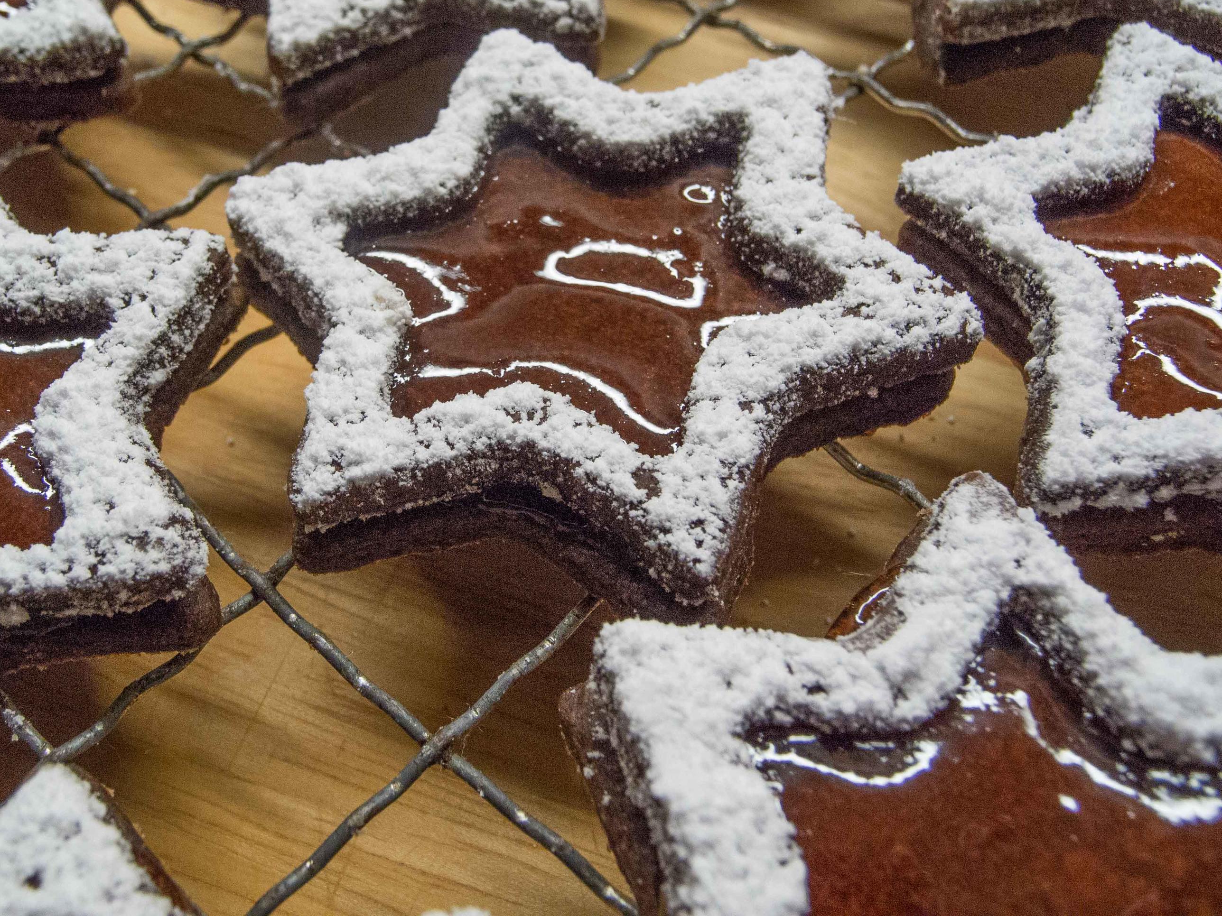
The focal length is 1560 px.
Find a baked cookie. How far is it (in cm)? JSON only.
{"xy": [586, 323], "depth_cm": 11.2}
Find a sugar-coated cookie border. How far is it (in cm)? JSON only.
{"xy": [537, 420], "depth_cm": 10.6}
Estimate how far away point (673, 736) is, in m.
0.094
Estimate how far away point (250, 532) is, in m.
0.122
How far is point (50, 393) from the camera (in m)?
0.108
